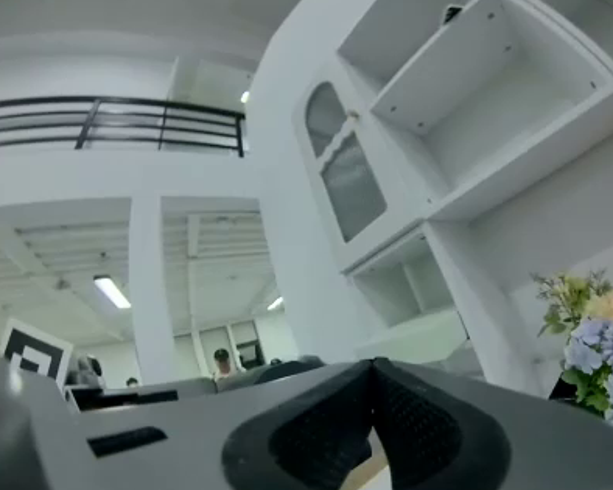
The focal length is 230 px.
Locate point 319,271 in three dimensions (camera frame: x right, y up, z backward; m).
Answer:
(0.065, -0.137, -1.220)

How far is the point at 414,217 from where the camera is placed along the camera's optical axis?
40.5 cm

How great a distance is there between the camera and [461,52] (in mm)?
357

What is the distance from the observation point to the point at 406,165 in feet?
1.53

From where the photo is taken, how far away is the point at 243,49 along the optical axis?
2.86 meters

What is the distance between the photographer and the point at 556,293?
249mm

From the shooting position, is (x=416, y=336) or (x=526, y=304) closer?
(x=416, y=336)

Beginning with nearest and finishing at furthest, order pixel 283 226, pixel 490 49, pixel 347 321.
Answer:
pixel 490 49 → pixel 347 321 → pixel 283 226

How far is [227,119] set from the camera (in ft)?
8.31

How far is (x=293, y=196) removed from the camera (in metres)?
1.45

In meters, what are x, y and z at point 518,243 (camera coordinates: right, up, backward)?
(0.495, 0.003, -0.408)

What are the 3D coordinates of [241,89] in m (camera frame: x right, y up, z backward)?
(-1.096, 2.327, -3.317)

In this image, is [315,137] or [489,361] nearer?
[489,361]

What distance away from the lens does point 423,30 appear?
0.53 m

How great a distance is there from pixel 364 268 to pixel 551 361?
0.53 metres

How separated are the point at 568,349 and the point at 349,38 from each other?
897mm

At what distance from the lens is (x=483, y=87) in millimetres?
441

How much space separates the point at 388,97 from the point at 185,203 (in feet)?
5.68

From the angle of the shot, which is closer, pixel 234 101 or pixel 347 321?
pixel 347 321

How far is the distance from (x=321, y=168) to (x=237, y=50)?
342.1cm

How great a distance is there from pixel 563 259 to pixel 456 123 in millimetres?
465

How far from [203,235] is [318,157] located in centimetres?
219.9

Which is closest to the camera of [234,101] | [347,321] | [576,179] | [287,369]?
[576,179]
